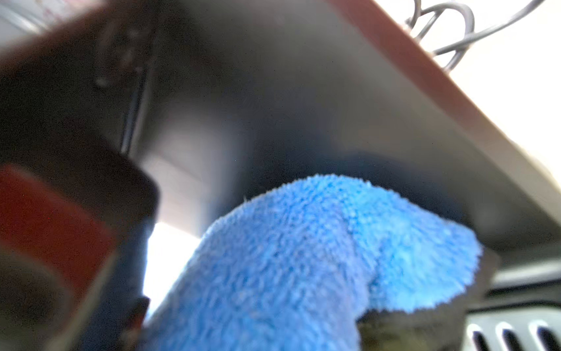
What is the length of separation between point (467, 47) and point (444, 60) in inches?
0.56

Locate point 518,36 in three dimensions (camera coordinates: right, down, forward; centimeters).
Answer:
(14.7, -8.0, 13.3)

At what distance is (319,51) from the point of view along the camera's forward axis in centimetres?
5.0

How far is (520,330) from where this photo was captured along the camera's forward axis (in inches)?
3.12

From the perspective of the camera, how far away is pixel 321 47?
49 millimetres

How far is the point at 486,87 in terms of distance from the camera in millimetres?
137

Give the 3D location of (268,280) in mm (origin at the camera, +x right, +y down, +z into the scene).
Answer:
(-3, 21, 49)

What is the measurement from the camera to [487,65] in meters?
0.142

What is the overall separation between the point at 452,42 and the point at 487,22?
0.069 ft

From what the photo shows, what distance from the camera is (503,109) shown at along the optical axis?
12.5cm

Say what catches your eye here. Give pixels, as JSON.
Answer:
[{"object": "slotted grille", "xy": [515, 340]}]

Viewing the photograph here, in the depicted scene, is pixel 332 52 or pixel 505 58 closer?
pixel 332 52

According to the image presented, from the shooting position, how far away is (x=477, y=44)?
0.154m

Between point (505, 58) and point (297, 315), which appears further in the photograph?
point (505, 58)

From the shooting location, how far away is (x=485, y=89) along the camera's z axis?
0.449ft

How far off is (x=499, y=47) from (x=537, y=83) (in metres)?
0.040

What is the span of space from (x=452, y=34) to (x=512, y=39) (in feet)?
0.160
